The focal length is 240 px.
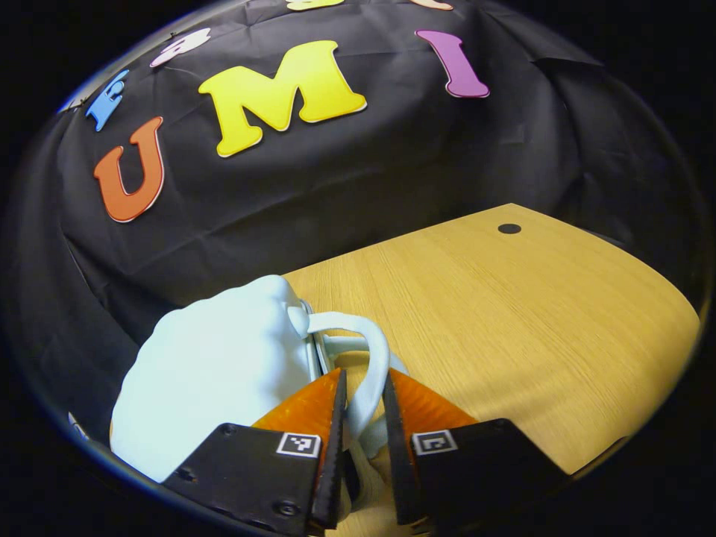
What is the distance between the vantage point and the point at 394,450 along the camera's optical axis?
0.200 feet

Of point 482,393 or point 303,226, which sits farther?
point 303,226

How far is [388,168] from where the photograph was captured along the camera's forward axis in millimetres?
479

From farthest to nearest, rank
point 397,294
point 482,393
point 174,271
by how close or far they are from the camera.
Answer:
1. point 174,271
2. point 397,294
3. point 482,393

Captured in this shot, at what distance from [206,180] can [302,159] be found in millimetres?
229

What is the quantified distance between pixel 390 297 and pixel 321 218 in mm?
272

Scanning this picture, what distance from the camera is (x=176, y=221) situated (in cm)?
45.4

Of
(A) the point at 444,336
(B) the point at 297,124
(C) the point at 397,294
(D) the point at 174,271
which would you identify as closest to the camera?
(A) the point at 444,336

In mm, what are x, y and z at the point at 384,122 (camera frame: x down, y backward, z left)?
(-361, -427, -55)

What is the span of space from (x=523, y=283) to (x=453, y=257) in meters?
0.14

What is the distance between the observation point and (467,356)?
21.9 centimetres

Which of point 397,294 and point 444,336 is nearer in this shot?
point 444,336

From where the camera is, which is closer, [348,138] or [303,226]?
[348,138]

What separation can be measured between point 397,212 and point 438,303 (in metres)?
0.30

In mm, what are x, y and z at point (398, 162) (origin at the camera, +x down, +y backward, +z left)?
(-266, -476, -88)

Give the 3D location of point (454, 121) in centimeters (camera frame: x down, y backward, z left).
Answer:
(-40.3, -43.7, -22.8)

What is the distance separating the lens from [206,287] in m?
0.54

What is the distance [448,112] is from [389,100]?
147 millimetres

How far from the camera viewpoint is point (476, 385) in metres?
0.18

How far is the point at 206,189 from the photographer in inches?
17.30

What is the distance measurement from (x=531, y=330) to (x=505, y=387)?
90mm

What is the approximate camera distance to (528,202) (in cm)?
53.5

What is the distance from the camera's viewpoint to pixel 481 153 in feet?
1.58
